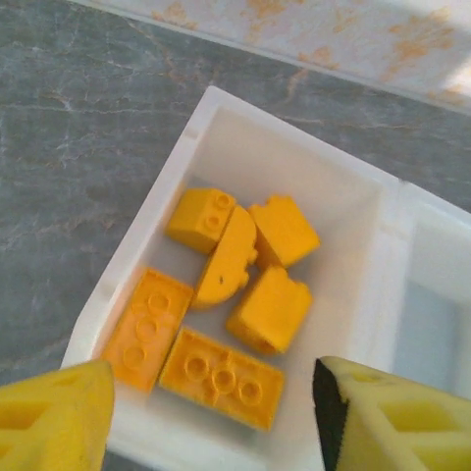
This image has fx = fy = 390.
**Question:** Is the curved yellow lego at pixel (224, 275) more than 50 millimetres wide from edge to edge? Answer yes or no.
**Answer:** No

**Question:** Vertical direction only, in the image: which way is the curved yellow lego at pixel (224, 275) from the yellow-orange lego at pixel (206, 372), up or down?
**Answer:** Up

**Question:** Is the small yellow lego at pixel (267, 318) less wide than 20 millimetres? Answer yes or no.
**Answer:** No

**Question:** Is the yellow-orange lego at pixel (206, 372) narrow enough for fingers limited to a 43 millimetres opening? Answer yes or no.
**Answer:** Yes

